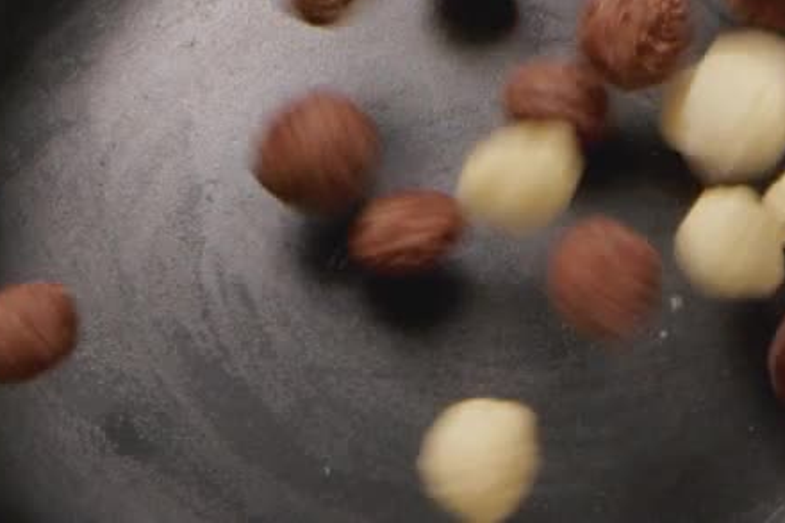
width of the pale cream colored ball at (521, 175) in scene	1.1cm
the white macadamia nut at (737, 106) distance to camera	23.8cm
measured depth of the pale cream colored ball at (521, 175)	23.9cm
